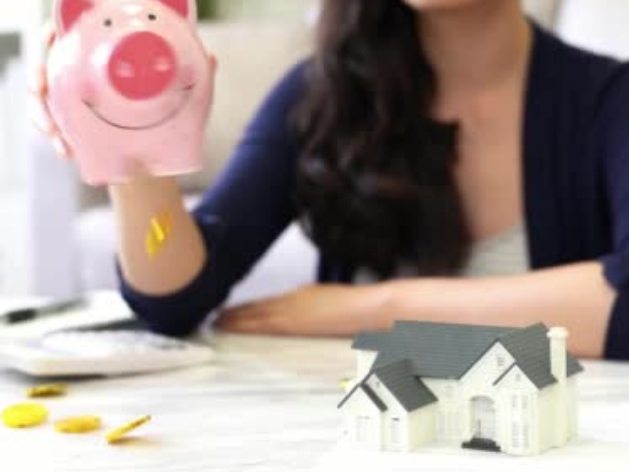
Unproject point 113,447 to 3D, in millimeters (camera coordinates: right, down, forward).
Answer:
(-109, 115, 611)

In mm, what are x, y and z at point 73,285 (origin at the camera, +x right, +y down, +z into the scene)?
(-485, 100, 2260)

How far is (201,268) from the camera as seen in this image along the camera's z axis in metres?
1.02

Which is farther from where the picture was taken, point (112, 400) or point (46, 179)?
point (46, 179)

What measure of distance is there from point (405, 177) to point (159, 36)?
59 centimetres

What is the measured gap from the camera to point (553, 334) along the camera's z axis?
59 cm

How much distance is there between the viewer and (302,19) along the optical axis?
2.80 metres

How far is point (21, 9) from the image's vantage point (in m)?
2.81

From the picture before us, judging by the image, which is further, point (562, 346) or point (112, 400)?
point (112, 400)

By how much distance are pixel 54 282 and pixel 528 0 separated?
1135mm

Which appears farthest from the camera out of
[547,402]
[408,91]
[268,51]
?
[268,51]

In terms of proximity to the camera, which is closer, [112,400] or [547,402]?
[547,402]

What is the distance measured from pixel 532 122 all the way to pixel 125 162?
2.06 feet

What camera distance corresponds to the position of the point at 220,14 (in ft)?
10.3

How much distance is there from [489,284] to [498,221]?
26 cm

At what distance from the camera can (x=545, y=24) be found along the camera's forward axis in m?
2.33

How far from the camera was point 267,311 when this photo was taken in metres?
1.02

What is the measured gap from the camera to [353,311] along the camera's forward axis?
997 mm

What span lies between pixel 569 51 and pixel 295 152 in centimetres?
33

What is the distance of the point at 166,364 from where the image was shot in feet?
2.76

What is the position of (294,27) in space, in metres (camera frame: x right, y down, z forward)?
(-0.04, -0.46, 2.49)

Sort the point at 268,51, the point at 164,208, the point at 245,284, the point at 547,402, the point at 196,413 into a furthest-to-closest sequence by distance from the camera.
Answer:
the point at 268,51
the point at 245,284
the point at 164,208
the point at 196,413
the point at 547,402

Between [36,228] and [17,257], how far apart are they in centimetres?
46
